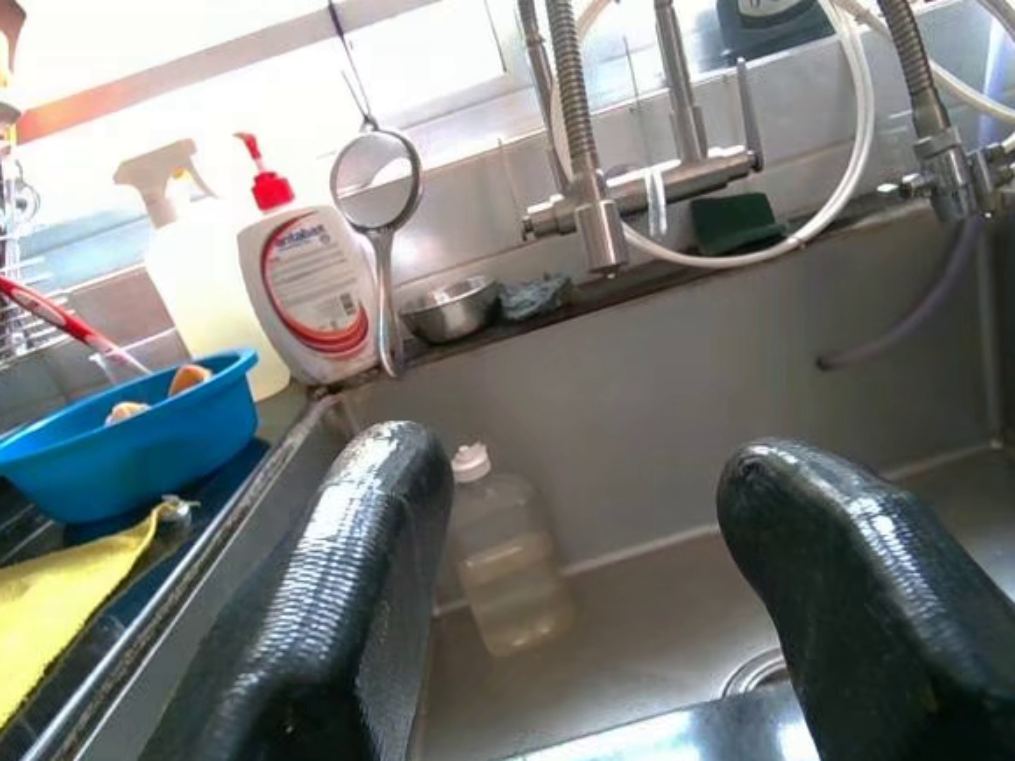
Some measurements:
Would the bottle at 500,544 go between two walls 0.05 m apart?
No.
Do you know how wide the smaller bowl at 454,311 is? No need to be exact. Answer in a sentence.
The smaller bowl at 454,311 has a width of 0.07 m.
